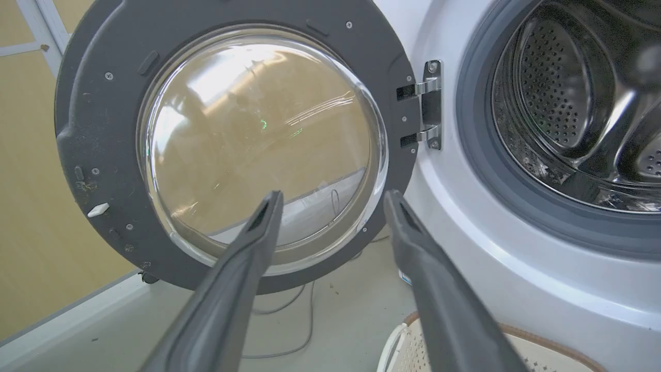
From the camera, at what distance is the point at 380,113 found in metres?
0.346

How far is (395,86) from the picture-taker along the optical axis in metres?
0.357

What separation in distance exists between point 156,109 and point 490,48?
1.330 ft

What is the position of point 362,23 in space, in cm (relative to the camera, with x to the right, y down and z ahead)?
(4.1, -20.0, 31.0)

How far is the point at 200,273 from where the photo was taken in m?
0.362

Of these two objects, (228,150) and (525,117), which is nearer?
(228,150)

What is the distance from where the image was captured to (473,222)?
429 millimetres

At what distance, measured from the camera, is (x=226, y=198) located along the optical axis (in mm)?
323

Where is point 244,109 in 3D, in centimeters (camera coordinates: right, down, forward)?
(-10.1, -8.8, 29.6)

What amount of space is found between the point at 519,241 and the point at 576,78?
42.7 cm

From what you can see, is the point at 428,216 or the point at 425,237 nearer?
the point at 425,237

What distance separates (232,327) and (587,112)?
770mm

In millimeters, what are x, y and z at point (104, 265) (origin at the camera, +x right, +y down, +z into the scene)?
(-721, 260, 777)

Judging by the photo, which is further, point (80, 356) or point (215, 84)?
point (80, 356)

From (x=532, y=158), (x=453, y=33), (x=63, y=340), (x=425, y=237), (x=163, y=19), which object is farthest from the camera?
(x=63, y=340)

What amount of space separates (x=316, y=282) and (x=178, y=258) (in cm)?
48.5

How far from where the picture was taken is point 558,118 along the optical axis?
580 millimetres

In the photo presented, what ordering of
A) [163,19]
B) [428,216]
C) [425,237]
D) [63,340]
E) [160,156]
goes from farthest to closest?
1. [63,340]
2. [428,216]
3. [160,156]
4. [163,19]
5. [425,237]

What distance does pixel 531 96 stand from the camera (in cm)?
61.4

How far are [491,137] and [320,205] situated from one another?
28.8 centimetres

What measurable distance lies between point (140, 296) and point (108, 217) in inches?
28.42

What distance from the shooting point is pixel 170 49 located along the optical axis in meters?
0.261

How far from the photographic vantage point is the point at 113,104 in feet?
0.859
